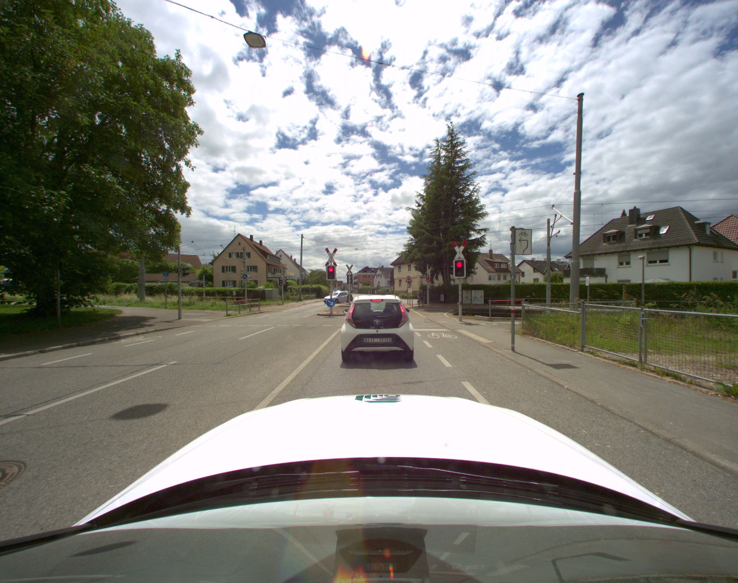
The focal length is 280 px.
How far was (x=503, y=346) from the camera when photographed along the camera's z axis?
7359 mm

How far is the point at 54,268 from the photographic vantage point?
12648mm

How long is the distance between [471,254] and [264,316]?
20098 mm

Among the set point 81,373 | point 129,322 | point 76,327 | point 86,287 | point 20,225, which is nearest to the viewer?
point 81,373

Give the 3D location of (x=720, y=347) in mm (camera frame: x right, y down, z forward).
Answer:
(8125, 1336, 6478)

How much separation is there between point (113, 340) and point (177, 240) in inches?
361

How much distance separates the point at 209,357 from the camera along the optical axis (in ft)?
21.1

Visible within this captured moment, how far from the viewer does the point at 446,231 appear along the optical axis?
2770 cm

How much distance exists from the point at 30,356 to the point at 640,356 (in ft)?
48.6

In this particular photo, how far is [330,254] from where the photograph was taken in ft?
60.0

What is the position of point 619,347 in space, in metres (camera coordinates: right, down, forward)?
(5.91, 1.37, 6.64)

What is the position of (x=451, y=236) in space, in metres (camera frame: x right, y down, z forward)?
(7.51, -5.08, 26.78)

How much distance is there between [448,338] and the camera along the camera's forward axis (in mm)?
8886

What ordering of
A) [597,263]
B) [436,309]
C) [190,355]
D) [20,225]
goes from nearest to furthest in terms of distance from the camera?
[190,355], [20,225], [436,309], [597,263]

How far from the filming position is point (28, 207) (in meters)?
7.90

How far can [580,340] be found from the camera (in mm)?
6681

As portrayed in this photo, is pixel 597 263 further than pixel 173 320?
Yes

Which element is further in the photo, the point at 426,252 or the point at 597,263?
the point at 597,263

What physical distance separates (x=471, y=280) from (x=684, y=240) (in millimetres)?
35822

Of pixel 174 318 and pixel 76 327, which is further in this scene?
pixel 174 318

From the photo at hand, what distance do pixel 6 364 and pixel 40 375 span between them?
7.19 ft

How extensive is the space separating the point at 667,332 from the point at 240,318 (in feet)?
62.0

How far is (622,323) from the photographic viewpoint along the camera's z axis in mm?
8216
